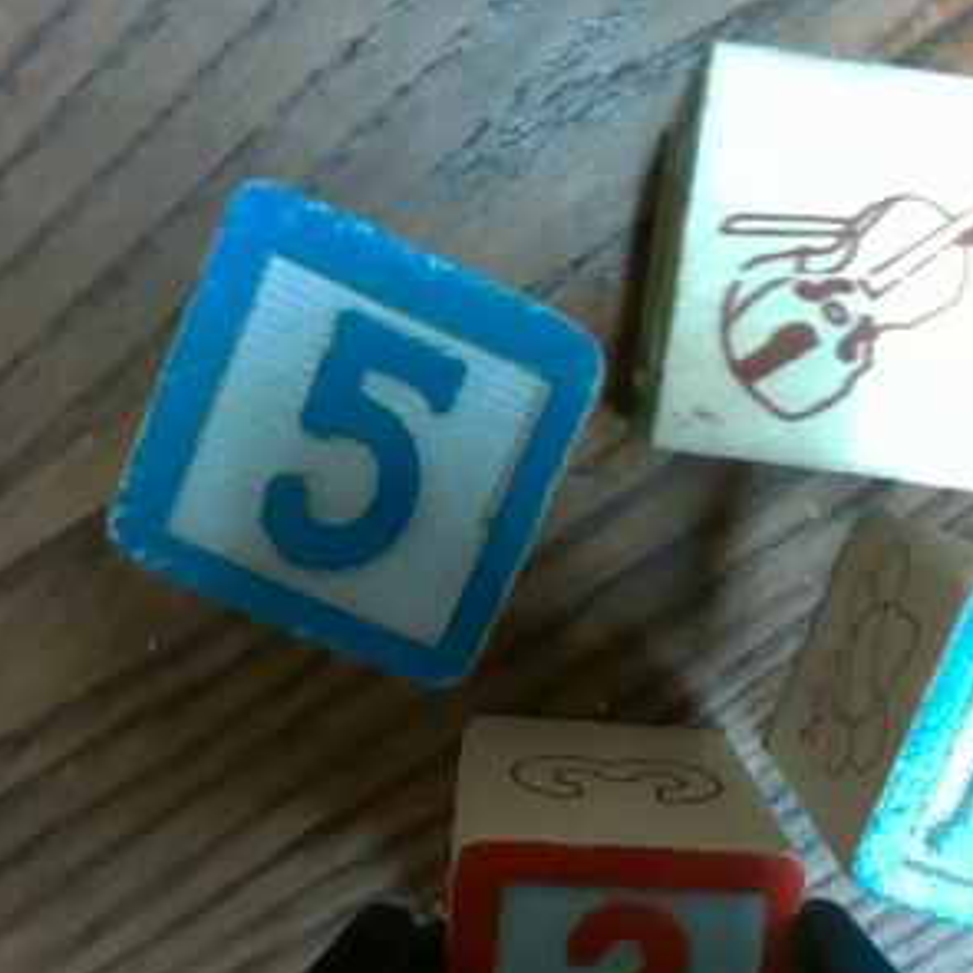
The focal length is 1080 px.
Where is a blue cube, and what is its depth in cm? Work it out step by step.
Location: (374, 387)
Endpoints: (173, 359), (539, 519)
Span in pixels = sqrt((539 - 173)^2 + (519 - 359)^2) = 399 px
Actual span: about 2.9 cm
Depth = focal length * actual span / span in pixels = 1080 * 2.9 / 399 = 7.8 cm
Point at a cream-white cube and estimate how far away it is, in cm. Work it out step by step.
Location: (878, 219)
Endpoints: (846, 470), (902, 71)
Span in pixels = sqrt((902 - 846)^2 + (470 - 71)^2) = 403 px
Actual span: about 2.9 cm
Depth = focal length * actual span / span in pixels = 1080 * 2.9 / 403 = 7.8 cm
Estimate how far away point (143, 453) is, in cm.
7.9
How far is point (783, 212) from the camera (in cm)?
7.8
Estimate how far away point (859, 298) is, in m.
0.079
